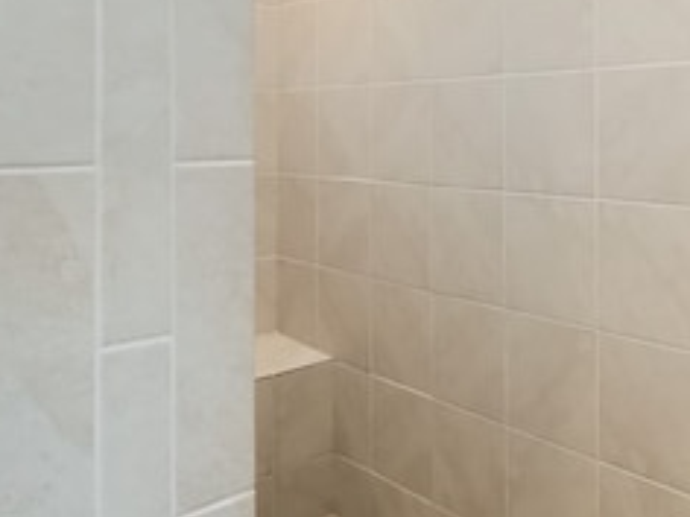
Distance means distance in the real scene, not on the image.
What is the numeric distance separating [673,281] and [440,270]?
2.45 feet

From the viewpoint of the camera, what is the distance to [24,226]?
0.66 meters

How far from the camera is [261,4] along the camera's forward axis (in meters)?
2.74

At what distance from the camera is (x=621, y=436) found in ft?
5.30

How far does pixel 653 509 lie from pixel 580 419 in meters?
0.24

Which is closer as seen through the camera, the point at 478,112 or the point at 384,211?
the point at 478,112

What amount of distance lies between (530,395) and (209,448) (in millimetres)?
1214

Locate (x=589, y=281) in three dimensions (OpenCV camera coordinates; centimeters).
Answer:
(55, 6, 164)

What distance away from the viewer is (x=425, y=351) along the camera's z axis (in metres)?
2.16

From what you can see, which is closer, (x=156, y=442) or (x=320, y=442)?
(x=156, y=442)

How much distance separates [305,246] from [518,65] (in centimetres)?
114

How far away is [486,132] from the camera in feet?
6.12

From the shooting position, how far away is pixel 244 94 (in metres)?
0.74

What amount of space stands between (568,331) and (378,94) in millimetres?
948

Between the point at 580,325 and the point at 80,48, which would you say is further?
the point at 580,325

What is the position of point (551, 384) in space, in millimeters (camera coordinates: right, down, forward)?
(491, 294, 1775)

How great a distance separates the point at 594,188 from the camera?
1.59m

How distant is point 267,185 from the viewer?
2.79m

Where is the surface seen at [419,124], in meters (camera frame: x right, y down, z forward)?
(0.21, -0.38, 2.10)

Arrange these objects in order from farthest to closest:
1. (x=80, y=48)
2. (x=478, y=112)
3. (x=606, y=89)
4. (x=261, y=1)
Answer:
(x=261, y=1)
(x=478, y=112)
(x=606, y=89)
(x=80, y=48)

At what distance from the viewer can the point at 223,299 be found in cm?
75

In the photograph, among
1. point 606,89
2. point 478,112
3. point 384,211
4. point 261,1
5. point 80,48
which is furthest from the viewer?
point 261,1

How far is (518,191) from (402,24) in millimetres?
665
